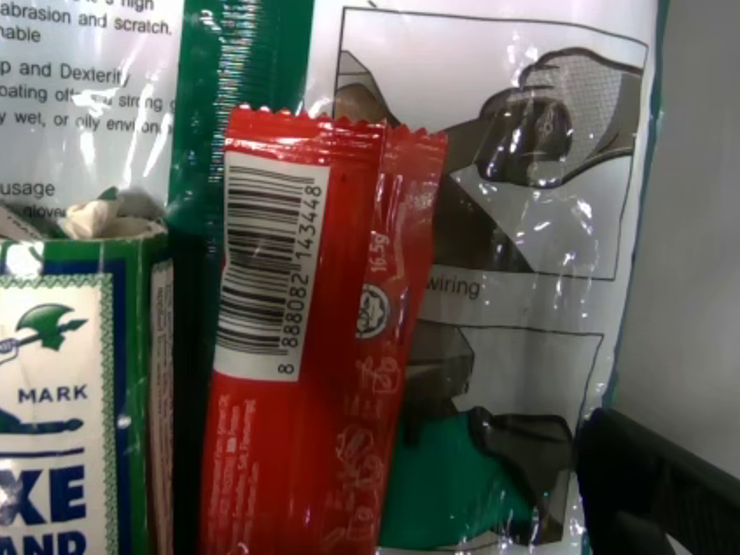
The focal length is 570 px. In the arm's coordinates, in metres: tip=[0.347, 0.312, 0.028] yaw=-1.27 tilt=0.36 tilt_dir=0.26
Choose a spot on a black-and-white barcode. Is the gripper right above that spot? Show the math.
Black-and-white barcode: pixel (261, 326)
Spot straight below the gripper: (282, 442)
Offset right in the picture ≈ -0.004 m
Offset up in the picture ≈ 0.022 m
Picture right, in the arm's axes = (cos(yaw), sin(yaw)) = (cos(-1.27), sin(-1.27)) = (0.296, -0.955)
Picture up, in the arm's axes = (-sin(yaw), cos(yaw)) = (0.955, 0.296)
Move = offset right × picture right + offset up × picture up = -0.004 × (0.296, -0.955) + 0.022 × (0.955, 0.296) = (0.020, 0.010) m
New position = tip + move = (0.347, 0.312) + (0.020, 0.010) = (0.367, 0.322) m
Length of the move = √(0.020² + 0.010²) = 0.022 m
Lined up (within 0.02 m)? 0.022 ≥ 0.02, so no
